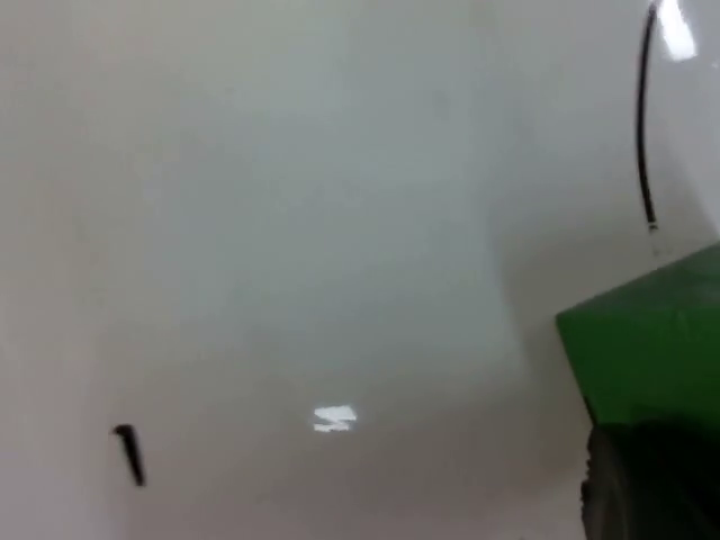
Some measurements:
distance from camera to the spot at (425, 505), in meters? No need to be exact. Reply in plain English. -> The spot at (425, 505) is at a depth of 0.13 m.
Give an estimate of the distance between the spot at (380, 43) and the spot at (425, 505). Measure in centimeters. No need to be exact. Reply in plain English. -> distance from the spot at (380, 43) to the spot at (425, 505) is roughly 9 cm
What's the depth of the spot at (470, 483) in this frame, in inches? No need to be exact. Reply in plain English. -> From the viewpoint of this photo, the spot at (470, 483) is 5 in away.
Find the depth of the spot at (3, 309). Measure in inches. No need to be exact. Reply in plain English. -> The depth of the spot at (3, 309) is 4 in.
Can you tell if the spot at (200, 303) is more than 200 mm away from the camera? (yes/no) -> no
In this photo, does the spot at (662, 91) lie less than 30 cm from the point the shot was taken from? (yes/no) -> yes
